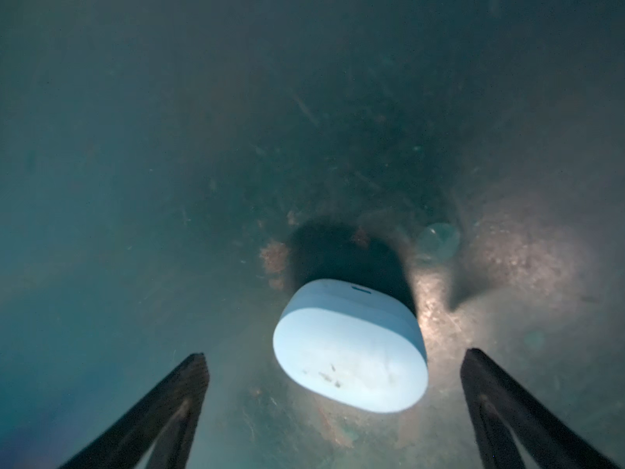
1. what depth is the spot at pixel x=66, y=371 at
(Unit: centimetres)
~21.1 centimetres
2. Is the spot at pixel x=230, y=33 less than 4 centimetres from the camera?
no
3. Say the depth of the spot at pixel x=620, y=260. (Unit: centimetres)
~8.3 centimetres
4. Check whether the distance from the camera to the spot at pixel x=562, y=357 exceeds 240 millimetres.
no
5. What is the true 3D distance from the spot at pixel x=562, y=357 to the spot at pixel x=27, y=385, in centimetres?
~36.7 centimetres
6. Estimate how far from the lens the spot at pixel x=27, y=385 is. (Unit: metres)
~0.237 metres
